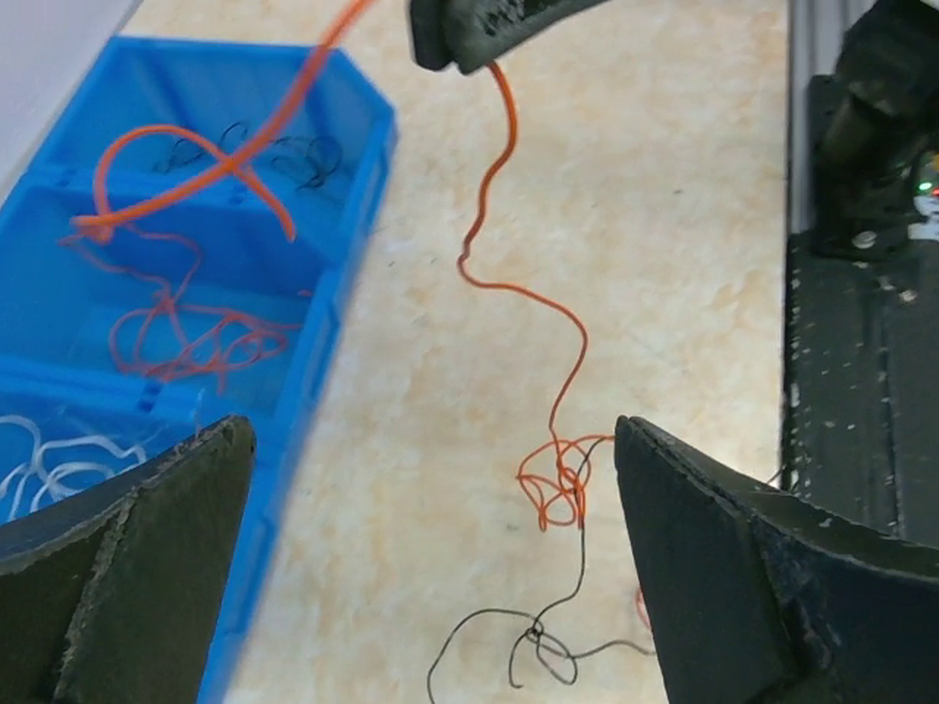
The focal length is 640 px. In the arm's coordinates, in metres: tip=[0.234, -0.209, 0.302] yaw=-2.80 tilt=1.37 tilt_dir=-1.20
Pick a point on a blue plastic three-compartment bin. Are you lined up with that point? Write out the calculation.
Blue plastic three-compartment bin: at (8, 329)
Where the gripper would land if lowered straight down: (502, 600)
Gap right in the picture ≈ -0.336 m
Gap up in the picture ≈ 0.175 m
Picture right, in the arm's axes = (cos(yaw), sin(yaw)) = (cos(-2.80), sin(-2.80)) = (-0.942, -0.335)
Picture up, in the arm's axes = (-sin(yaw), cos(yaw)) = (0.335, -0.942)
Move = gap right × picture right + gap up × picture up = -0.336 × (-0.942, -0.335) + 0.175 × (0.335, -0.942) = (0.375, -0.052) m
Target = tip + move = (0.234, -0.209) + (0.375, -0.052) = (0.609, -0.261) m
Length of the move = √(0.375² + (-0.052)²) = 0.379 m
Lined up (within 0.02 m)? 0.379 ≥ 0.02, so no
